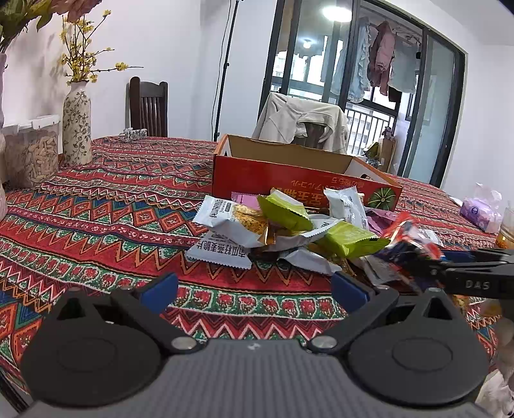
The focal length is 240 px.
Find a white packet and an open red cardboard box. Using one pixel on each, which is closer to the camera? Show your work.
White packet: pixel (231, 219), depth ≈ 20.5 cm
Open red cardboard box: pixel (305, 180), depth ≈ 35.3 cm
Depths: 20.5 < 35.3
Closer to the camera: white packet
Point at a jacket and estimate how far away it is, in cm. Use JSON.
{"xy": [302, 125], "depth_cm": 127.8}
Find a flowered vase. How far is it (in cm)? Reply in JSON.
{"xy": [76, 125], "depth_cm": 38.2}
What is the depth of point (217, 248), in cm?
22.6
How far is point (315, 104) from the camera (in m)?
1.24
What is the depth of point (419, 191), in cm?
70.8
